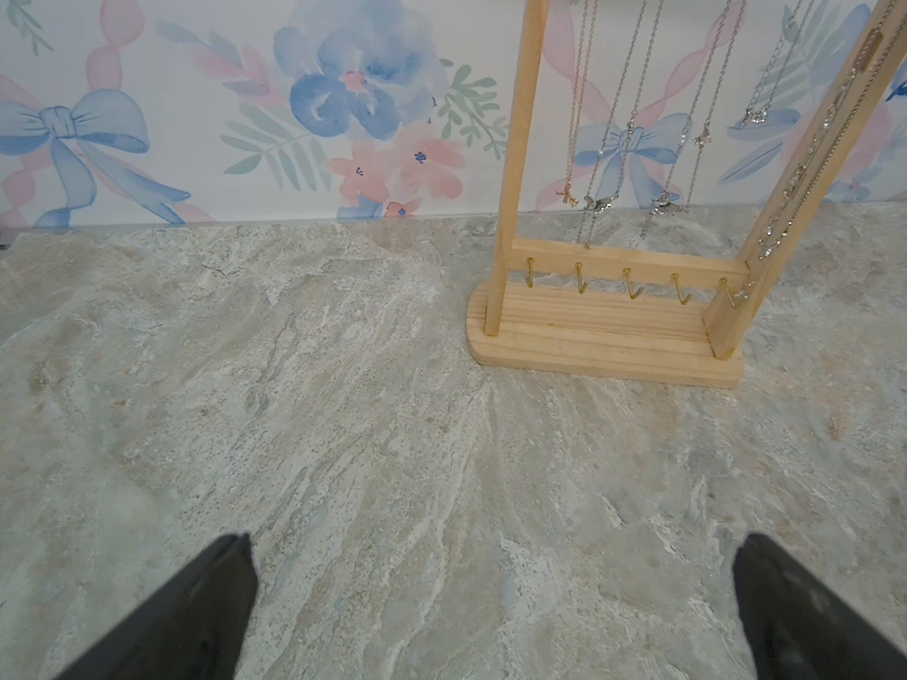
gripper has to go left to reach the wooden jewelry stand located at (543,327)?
no
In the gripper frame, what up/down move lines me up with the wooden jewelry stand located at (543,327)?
down by 16.8 cm
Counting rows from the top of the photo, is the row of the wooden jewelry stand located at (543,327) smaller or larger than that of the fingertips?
smaller
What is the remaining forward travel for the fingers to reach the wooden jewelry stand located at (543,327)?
32.6 cm
